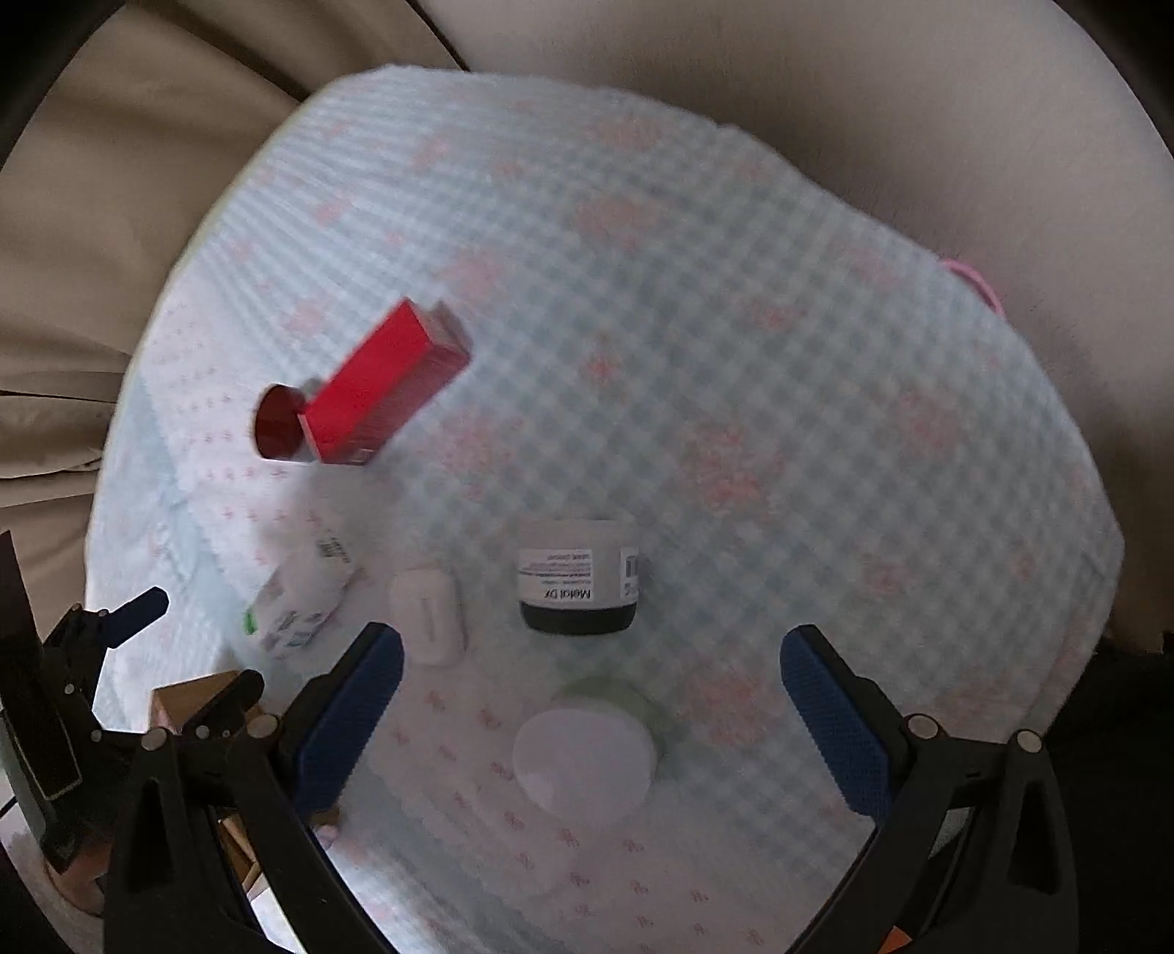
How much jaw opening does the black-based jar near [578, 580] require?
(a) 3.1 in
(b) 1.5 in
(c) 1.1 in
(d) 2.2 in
(d) 2.2 in
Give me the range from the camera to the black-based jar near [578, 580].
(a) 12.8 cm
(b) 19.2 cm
(b) 19.2 cm
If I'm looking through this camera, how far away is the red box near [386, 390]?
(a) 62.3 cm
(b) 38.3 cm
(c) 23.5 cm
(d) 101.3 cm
(c) 23.5 cm
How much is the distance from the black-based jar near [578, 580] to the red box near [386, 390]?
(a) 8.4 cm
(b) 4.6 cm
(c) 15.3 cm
(c) 15.3 cm
